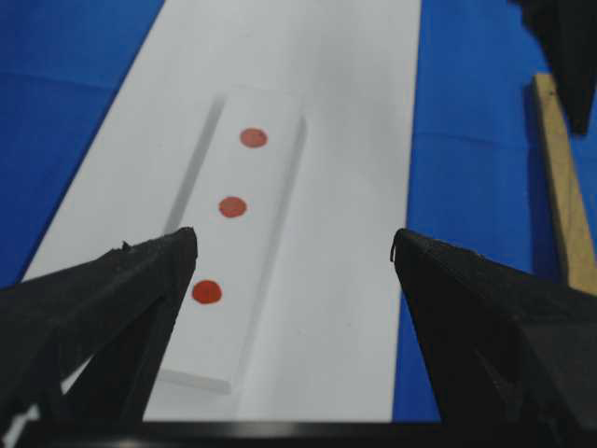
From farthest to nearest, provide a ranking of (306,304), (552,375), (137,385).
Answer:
(306,304), (137,385), (552,375)

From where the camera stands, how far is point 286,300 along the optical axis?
1.165 ft

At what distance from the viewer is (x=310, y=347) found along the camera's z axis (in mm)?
338

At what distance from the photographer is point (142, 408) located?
131 millimetres

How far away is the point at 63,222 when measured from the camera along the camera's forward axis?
0.378 meters

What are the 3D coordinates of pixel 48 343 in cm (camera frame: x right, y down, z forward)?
(-3.7, 1.9, 9.1)

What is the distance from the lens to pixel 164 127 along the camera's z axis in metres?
0.433

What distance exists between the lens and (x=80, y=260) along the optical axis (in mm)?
362

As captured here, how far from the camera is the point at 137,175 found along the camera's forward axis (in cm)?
40.5

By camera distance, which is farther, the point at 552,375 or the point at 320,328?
the point at 320,328

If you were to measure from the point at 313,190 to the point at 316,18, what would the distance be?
19.7 centimetres

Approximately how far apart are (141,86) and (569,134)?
0.334 meters

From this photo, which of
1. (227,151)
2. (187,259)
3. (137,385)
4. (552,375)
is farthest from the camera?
(227,151)

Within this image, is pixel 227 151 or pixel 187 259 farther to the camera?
pixel 227 151

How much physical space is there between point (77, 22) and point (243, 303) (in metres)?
0.316

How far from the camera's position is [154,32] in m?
0.499

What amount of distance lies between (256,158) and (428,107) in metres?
0.157

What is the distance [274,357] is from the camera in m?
0.333

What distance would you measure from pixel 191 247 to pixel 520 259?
286 millimetres

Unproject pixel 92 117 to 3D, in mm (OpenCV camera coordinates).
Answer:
(-145, -77, 439)

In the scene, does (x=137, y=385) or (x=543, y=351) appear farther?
(x=137, y=385)

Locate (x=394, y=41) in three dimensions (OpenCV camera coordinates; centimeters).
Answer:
(9.0, -15.4, 51.0)

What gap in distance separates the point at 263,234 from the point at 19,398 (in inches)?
10.65
